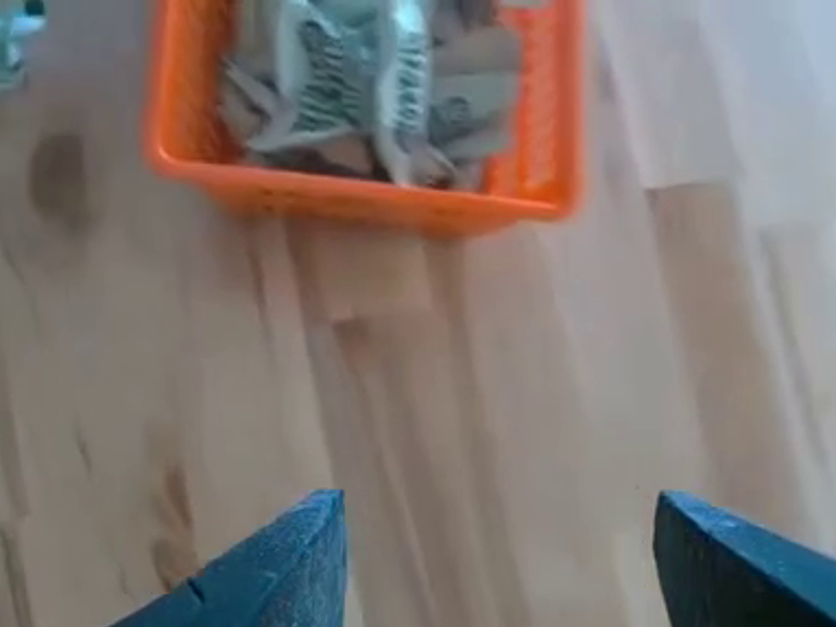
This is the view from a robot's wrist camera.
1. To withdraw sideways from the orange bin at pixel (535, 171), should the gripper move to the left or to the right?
left
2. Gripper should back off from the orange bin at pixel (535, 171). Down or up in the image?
down
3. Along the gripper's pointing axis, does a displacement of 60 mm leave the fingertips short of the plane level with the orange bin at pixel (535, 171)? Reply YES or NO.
YES
